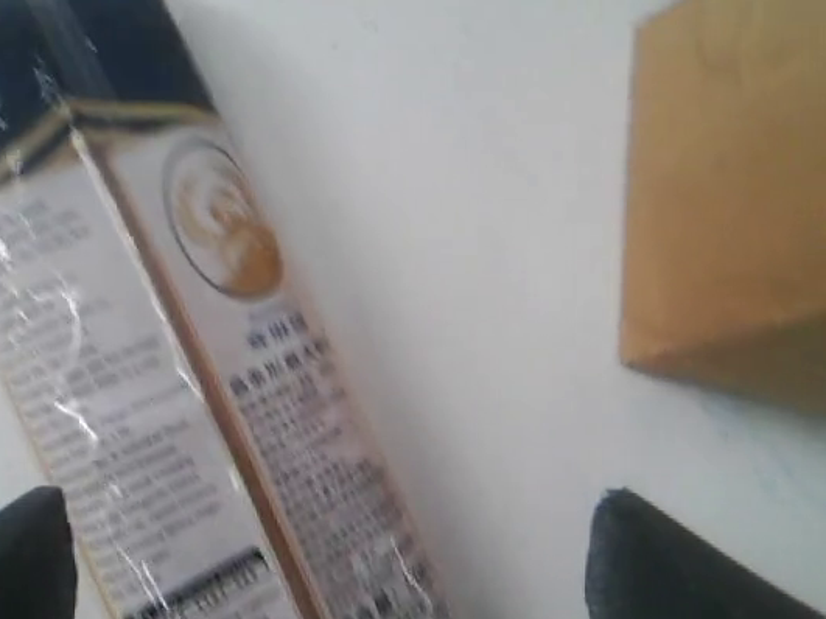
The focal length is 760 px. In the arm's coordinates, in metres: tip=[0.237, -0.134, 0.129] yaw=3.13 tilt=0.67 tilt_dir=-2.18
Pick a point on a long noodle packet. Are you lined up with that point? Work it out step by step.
Long noodle packet: pixel (173, 389)
Spot straight below the gripper: (193, 516)
Offset right in the image ≈ -0.006 m
Offset up in the image ≈ 0.033 m
Image right, in the arm's axes = (cos(yaw), sin(yaw)) = (cos(3.13), sin(3.13)) = (-1.000, 0.012)
Image up, in the arm's axes = (-sin(yaw), cos(yaw)) = (-0.012, -1.000)
Move = offset right * image right + offset up * image up = -0.006 * (-1.000, 0.012) + 0.033 * (-0.012, -1.000) = (0.006, -0.033) m
Goal = tip + move = (0.237, -0.134) + (0.006, -0.033) = (0.243, -0.167) m
Distance to move = sqrt(0.006^2 + (-0.033)^2) = 0.034 m
Lined up (within 0.02 m)? 0.034 >= 0.02, so no
